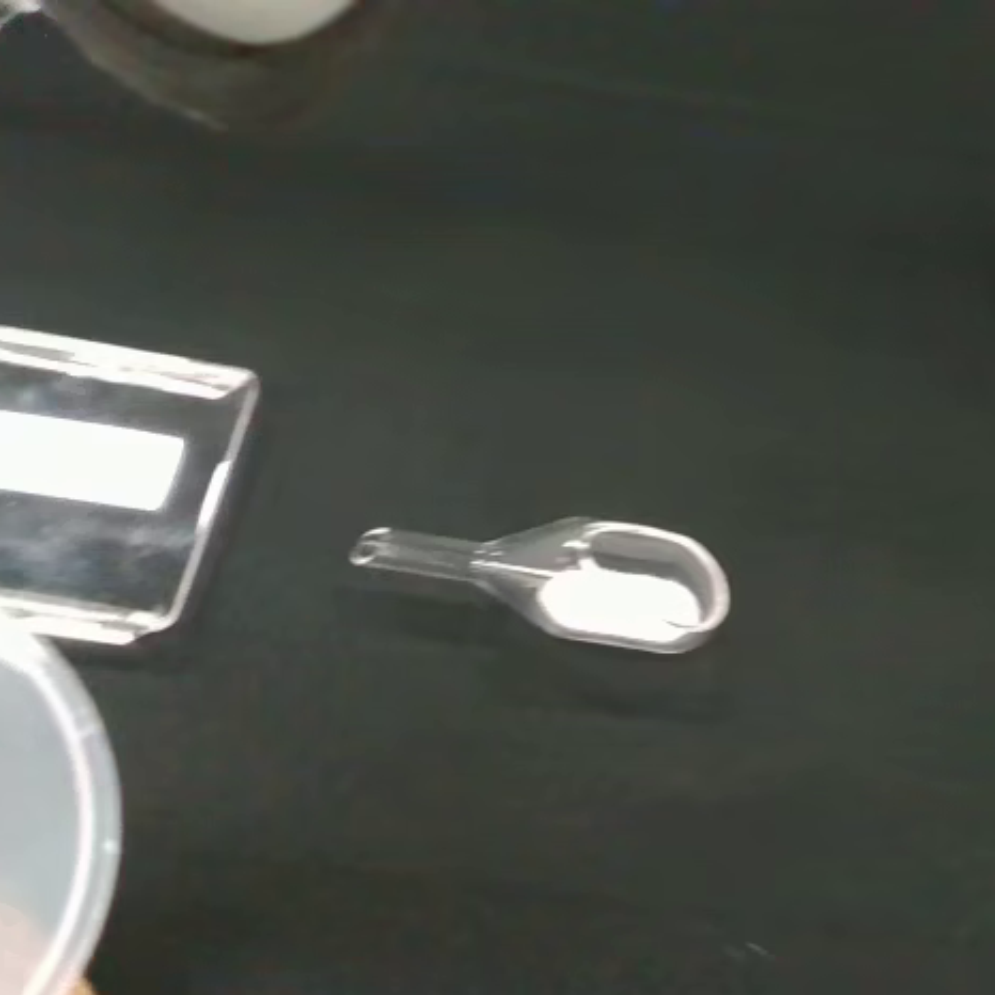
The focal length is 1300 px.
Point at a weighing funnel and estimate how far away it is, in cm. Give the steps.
Pixel: (575, 583)
Edges: (354, 547), (730, 600)
Size in pixels = sqrt((730 - 354)^2 + (600 - 547)^2) = 380 px
Physical size: about 11.2 cm
Depth = focal length * physical size / size in pixels = 1300 * 11.2 / 380 = 38.3 cm
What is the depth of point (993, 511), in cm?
43.8
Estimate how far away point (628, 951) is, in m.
0.329
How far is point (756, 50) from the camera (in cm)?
57.1
